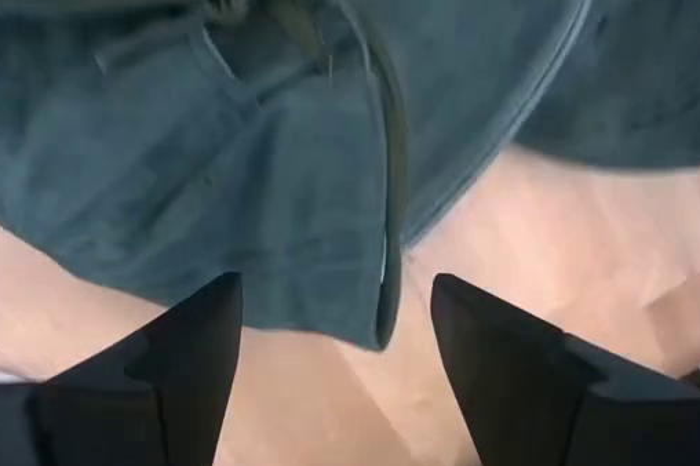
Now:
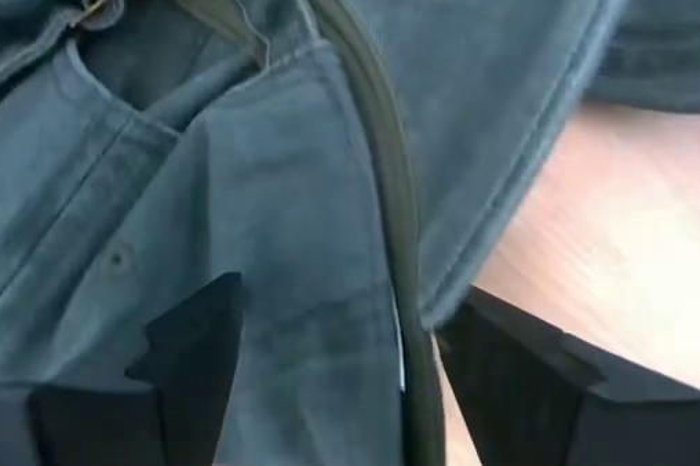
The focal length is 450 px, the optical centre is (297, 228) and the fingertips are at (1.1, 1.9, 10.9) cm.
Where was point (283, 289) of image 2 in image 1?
[311, 221]
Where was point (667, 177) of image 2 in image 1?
[534, 193]
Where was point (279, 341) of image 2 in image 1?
[301, 250]
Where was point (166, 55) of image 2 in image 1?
[257, 47]
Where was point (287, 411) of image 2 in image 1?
[300, 294]
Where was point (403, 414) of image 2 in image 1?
[380, 297]
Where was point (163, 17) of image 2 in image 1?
[257, 19]
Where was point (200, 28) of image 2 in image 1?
[282, 33]
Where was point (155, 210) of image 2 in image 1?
[239, 154]
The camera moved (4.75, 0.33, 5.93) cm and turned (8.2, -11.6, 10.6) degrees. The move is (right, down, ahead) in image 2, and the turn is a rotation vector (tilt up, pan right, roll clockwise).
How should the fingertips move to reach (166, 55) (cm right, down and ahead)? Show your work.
Same point in image 1: (257, 47)
Lens distortion: small
Corrected for the turn = (257, 47) rotated by (-8.2, 11.6, -10.6) degrees = (322, 120)
Disparity in x = 322 - 166 = 156 px
Pixels from centre = 322 - 297 = 25 px
Depth = (focal length · move right - pixels from centre · move ahead) / disparity = (450 · 4.75 - 25 · 5.93) / 156 = (2137.5 - 148.25) / 156 = 1989.25 / 156 = 12.8 cm
Right of the camera = (x - centre x) · depth / focal length = (166 - 297) · 12.8 / 450 = -3.7 cm
Down from the camera = (y - centre y) · depth / focal length = (55 - 228) · 12.8 / 450 = -4.9 cm
From the fingertips = (right, down, depth) - fingertips = (-3.7, -4.9, 12.8) - (1.1, 1.9, 10.9) = (-4.8, -6.8, 1.9) cm
Between the fingers? no
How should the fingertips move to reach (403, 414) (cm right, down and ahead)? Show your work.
Same point in image 1: (380, 297)
Lens distortion: small
Corrected for the turn = (380, 297) rotated by (-8.2, 11.6, -10.6) degrees = (502, 344)
Disparity in x = 502 - 403 = 99 px
Pixels from centre = 502 - 297 = 205 px
Depth = (focal length · move right - pixels from centre · move ahead) / disparity = (450 · 4.75 - 205 · 5.93) / 99 = (2137.5 - 1215.65) / 99 = 921.85 / 99 = 9.3 cm
Right of the camera = (x - centre x) · depth / focal length = (403 - 297) · 9.3 / 450 = 2.2 cm
Down from the camera = (y - centre y) · depth / focal length = (414 - 228) · 9.3 / 450 = 3.8 cm
From the fingertips = (right, down, depth) - fingertips = (2.2, 3.8, 9.3) - (1.1, 1.9, 10.9) = (1.1, 1.9, -1.6) cm
Between the fingers? maybe
